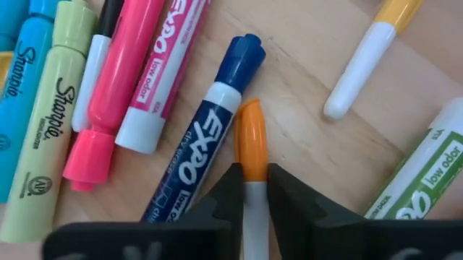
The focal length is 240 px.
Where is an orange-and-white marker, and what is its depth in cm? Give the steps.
Location: (394, 16)
Opposite edges: (358, 46), (379, 61)
Size in the image = √((379 − 358)² + (61 − 46)²) = 26 px
Real size ≈ 1.2 cm
Depth = focal length × real size ÷ size in the image = 240 × 1.2 ÷ 26 = 11.1 cm
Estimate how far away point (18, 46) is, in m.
0.117
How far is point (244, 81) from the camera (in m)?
0.108
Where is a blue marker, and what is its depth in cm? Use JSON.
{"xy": [184, 177], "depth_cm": 10.0}
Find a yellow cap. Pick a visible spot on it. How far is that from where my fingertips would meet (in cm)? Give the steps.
Where the fingertips would meet: pixel (255, 170), depth ≈ 10.9 cm
Yellow cap: pixel (251, 154), depth ≈ 10.4 cm
Ahead = object depth − fingertip depth = 10.4 − 10.9 = -0.5 cm
Right of the fingertips ≈ -0.2 cm
Down from the fingertips ≈ -0.8 cm
Total distance = √(ahead² + right² + down²) = √((-0.5)² + (-0.2)² + (-0.8)²) = 1.0 cm
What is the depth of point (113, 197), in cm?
11.8
